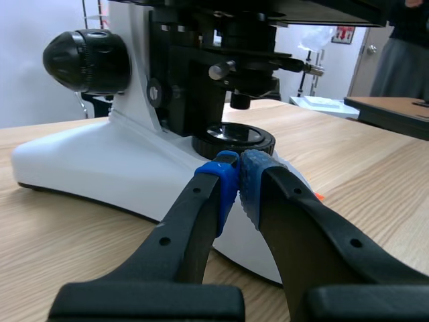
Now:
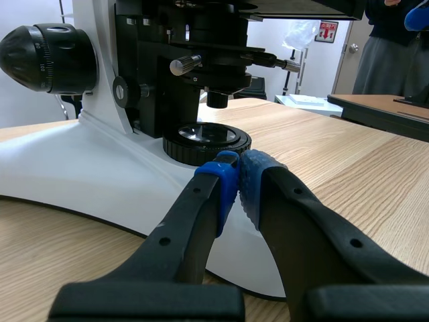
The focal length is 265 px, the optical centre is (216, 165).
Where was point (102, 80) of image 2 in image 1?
[134, 81]
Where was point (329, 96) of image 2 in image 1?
[346, 99]
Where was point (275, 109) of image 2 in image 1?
[291, 111]
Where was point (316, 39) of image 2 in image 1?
[332, 41]
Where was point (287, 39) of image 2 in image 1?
[303, 40]
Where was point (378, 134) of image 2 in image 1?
[396, 137]
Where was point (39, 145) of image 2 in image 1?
[75, 141]
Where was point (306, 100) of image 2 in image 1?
[321, 102]
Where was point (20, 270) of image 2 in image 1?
[61, 254]
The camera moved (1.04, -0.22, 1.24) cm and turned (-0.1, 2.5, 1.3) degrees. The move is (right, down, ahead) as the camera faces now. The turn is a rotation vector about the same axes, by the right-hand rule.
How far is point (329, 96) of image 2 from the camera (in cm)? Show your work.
Same point in image 1: (346, 99)
Lens distortion: small
With the camera's turn undone = (346, 99) rotated by (0.1, -2.5, -1.3) degrees = (331, 97)
Disparity in x = 331 - 329 = 2 px, too small to triangulate
Estimated depth: about 102.7 cm
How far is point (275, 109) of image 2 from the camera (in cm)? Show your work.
Same point in image 1: (291, 111)
Lens distortion: small
With the camera's turn undone = (291, 111) rotated by (0.1, -2.5, -1.3) degrees = (277, 110)
Disparity in x = 277 - 275 = 2 px, too small to triangulate
Estimated depth: about 69.4 cm
